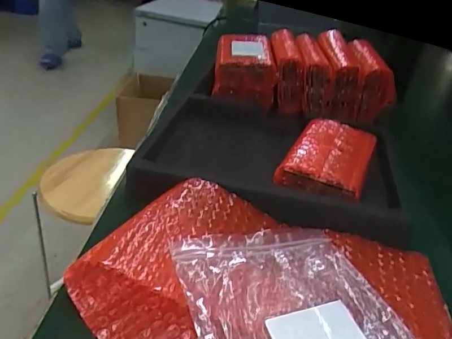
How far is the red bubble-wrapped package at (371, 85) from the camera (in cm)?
65.3
